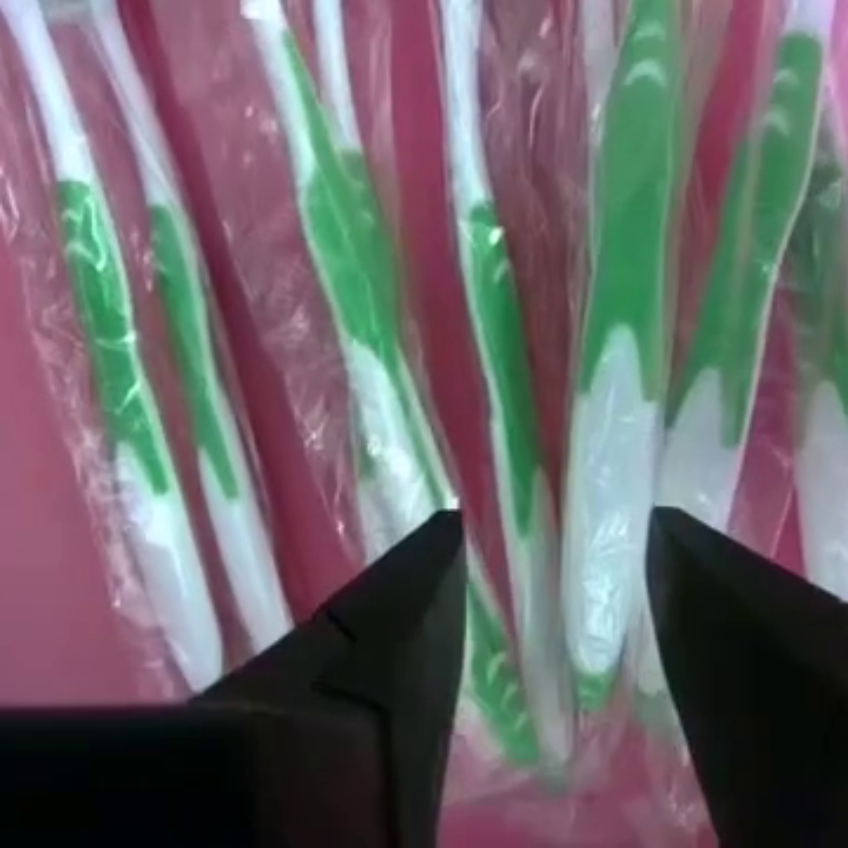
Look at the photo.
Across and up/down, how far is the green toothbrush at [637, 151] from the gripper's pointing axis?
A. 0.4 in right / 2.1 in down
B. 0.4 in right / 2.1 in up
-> B
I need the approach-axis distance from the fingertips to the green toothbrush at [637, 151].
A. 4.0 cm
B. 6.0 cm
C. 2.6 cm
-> C
